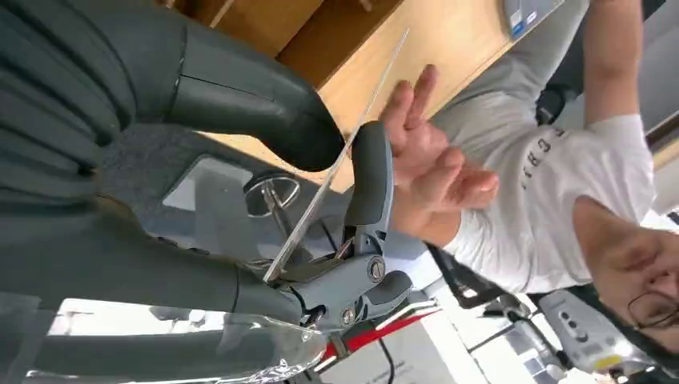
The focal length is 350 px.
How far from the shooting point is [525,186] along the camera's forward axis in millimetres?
664

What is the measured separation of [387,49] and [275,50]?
0.194m

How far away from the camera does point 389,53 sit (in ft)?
1.465

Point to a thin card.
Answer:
(380,81)

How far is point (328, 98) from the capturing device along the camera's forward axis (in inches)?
18.27

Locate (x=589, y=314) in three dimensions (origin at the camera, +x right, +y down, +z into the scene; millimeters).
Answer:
(1008, 483, 1384)

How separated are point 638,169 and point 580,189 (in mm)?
109

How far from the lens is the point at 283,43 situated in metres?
0.293

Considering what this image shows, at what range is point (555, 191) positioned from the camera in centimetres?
63.9

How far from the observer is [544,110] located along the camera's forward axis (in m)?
1.036

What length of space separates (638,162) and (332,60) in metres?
0.664

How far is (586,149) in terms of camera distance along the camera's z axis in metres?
0.648

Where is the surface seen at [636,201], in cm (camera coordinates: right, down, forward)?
(53.9, 1.2, 62.3)

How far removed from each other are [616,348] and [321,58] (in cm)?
164.1

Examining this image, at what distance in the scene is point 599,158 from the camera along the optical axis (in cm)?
63.7
